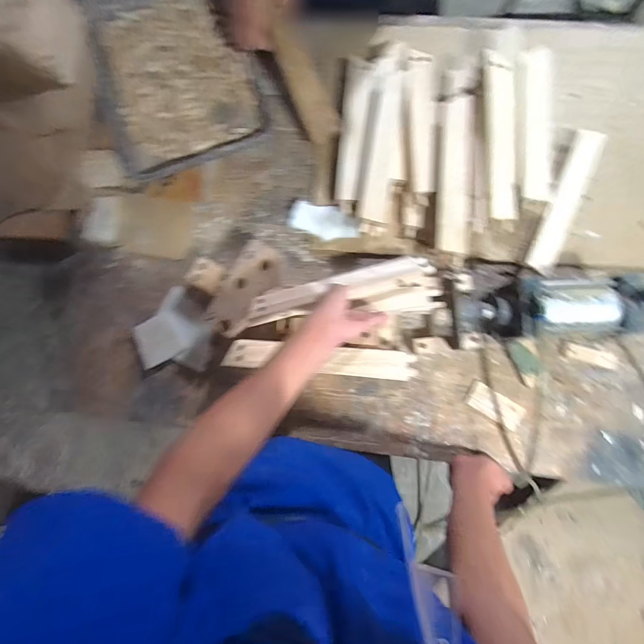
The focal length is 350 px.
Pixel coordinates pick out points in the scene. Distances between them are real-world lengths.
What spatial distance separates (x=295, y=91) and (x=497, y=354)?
0.618 meters

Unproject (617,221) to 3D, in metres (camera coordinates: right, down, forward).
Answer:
(0.555, -0.188, 0.657)

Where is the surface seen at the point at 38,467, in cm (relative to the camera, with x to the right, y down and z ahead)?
(-111.4, 57.1, 137.7)

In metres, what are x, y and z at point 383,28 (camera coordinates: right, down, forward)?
(0.130, -0.626, 0.745)

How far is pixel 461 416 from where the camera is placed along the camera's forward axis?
0.620m

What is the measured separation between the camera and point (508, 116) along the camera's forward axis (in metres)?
0.608

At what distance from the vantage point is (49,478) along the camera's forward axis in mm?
1351

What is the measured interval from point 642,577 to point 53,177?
8.980 feet

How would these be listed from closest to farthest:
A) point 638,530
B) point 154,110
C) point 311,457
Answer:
1. point 311,457
2. point 154,110
3. point 638,530

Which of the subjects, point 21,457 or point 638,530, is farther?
point 21,457

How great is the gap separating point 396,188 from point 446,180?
0.282 ft

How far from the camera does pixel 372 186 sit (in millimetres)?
620

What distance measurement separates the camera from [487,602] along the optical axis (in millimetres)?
331

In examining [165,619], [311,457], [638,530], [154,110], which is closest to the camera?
[165,619]

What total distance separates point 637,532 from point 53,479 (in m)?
2.098

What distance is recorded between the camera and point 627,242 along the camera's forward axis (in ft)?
2.147

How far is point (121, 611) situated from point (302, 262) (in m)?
0.563

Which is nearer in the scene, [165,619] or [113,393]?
[165,619]

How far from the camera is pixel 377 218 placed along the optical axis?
608 millimetres

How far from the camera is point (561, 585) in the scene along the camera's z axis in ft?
3.887

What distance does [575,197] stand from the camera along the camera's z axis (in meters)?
0.628

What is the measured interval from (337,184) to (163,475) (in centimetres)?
53.7

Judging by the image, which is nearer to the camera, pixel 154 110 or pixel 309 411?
pixel 309 411
